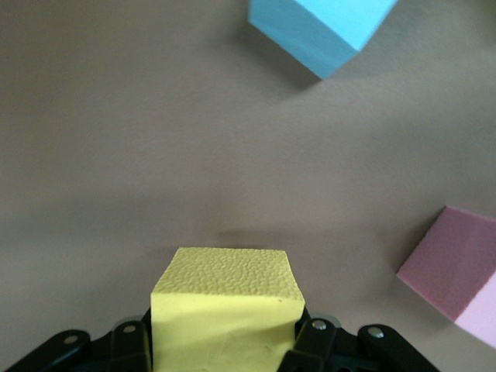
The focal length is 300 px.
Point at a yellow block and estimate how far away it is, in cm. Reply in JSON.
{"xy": [228, 305], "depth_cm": 10.9}
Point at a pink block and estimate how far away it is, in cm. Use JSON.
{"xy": [450, 269], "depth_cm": 17.5}
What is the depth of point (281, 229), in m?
0.204
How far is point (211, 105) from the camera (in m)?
0.192
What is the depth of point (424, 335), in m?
0.219
